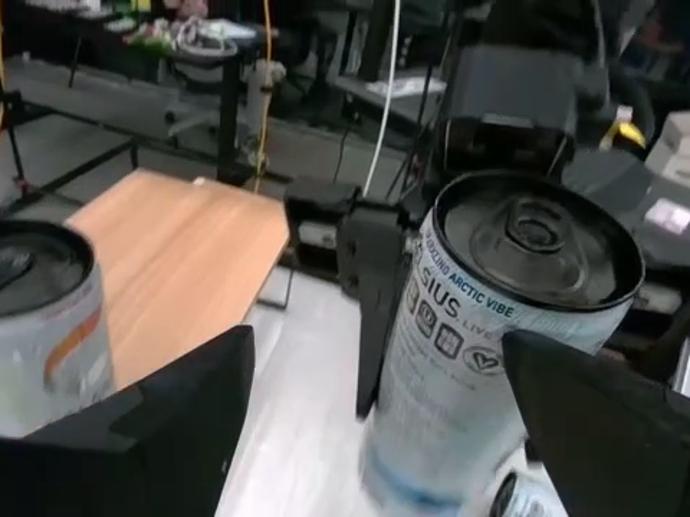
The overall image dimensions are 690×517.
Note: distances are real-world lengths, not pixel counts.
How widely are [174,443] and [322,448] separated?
0.42m

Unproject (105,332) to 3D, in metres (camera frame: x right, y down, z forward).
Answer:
(-0.092, 0.028, 0.176)

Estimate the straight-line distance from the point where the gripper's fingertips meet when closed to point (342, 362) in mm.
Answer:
455

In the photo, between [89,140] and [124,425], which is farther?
[89,140]

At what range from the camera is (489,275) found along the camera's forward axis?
0.12m

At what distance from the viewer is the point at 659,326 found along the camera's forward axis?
182 mm

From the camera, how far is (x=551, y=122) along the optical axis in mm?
161

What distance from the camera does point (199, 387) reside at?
75 mm

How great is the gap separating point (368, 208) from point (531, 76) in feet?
0.27

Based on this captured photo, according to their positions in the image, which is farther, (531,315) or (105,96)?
(105,96)

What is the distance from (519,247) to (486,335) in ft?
0.08

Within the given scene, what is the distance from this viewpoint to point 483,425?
0.14 meters

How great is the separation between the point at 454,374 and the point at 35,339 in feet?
0.42

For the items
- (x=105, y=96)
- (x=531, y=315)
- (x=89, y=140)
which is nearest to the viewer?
(x=531, y=315)

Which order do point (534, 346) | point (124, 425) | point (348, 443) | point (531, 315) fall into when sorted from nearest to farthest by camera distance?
point (124, 425) → point (534, 346) → point (531, 315) → point (348, 443)

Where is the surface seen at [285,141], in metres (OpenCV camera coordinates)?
(-0.374, -0.734, 2.915)

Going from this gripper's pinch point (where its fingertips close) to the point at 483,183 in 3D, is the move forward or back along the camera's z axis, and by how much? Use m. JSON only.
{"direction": "forward", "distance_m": 0.032}

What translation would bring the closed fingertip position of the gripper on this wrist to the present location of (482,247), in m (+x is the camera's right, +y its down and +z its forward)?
(0.028, -0.023, 0.015)

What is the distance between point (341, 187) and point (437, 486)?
0.428ft

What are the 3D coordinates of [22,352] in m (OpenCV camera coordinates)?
(-0.101, 0.029, 0.143)

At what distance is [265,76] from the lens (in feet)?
7.09

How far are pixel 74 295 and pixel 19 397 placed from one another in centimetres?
4.0

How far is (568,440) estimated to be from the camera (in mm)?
84

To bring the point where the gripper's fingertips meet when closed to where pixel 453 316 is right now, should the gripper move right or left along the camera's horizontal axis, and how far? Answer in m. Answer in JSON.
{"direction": "right", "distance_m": 0.020}

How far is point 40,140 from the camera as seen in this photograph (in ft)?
8.52

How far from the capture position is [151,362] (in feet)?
1.04

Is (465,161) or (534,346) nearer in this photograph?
(534,346)
